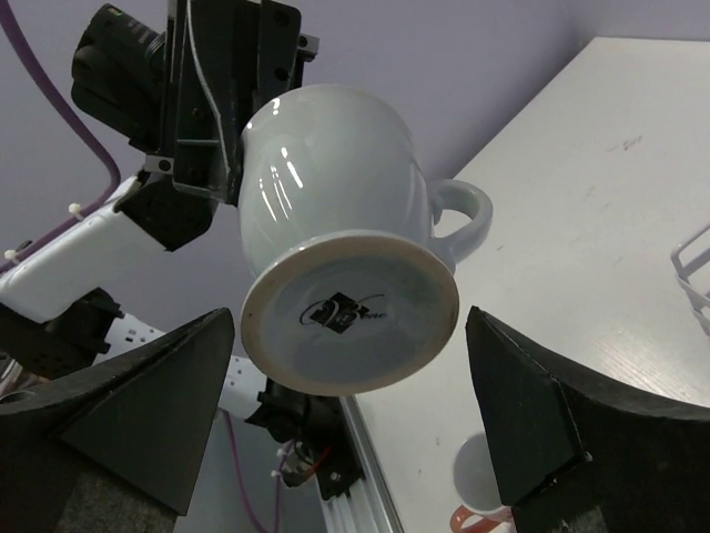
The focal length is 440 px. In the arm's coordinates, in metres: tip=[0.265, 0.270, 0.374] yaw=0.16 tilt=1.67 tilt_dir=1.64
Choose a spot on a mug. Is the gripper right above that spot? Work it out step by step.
Mug: pixel (351, 308)
Going straight down, the gripper lands at: (348, 318)
Gap right in the image: about 0.011 m
Gap up in the image: about -0.008 m, ignoring height (the point only appears above the landing spot because of the viewpoint)
Image right, in the arm's axes = (cos(yaw), sin(yaw)) = (cos(0.16), sin(0.16)) = (0.987, 0.159)
Image up, in the arm's axes = (-sin(yaw), cos(yaw)) = (-0.159, 0.987)
Move = gap right * image right + gap up * image up = 0.011 * (0.987, 0.159) + (-0.008) * (-0.159, 0.987) = (0.012, -0.006) m
New position = tip + move = (0.265, 0.270) + (0.012, -0.006) = (0.277, 0.264) m
Length of the move = sqrt(0.012^2 + (-0.006)^2) = 0.013 m
Lined up (within 0.02 m)? 0.013 < 0.02, so yes
